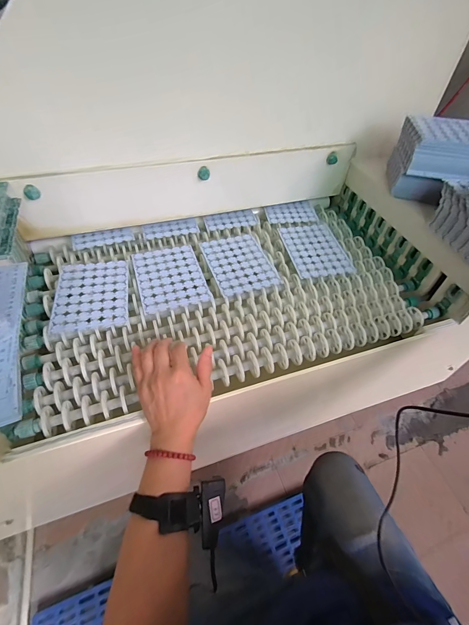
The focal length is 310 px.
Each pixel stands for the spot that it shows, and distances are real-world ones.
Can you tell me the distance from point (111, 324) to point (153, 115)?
0.415m

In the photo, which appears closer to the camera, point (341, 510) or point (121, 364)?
point (121, 364)

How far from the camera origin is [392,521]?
1.805ft

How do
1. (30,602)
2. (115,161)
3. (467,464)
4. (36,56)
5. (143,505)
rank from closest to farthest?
1. (143,505)
2. (36,56)
3. (115,161)
4. (30,602)
5. (467,464)

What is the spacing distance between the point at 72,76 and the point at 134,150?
0.494ft

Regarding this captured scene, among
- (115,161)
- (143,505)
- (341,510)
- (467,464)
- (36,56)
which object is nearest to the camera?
(143,505)

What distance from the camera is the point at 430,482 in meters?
1.229

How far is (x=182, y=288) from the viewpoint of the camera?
55.4 cm

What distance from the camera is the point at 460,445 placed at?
1.331 meters

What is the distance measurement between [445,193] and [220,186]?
43.0 centimetres

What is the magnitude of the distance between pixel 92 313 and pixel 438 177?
2.058ft

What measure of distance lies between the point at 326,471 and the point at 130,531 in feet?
1.656

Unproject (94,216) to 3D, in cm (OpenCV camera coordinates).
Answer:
(-29.1, -20.1, 65.5)

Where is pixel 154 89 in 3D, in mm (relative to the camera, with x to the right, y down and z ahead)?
(-145, -406, 570)

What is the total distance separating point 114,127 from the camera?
0.603 metres

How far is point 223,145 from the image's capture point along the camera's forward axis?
0.661 m

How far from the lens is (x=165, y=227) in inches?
26.42

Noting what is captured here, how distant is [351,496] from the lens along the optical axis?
2.001 feet

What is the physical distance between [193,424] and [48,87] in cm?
56.7

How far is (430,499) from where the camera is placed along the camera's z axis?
1.180 metres

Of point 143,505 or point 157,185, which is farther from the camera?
point 157,185

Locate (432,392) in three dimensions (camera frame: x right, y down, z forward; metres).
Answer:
(0.935, 0.375, 1.472)

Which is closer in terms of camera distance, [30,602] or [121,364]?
[121,364]
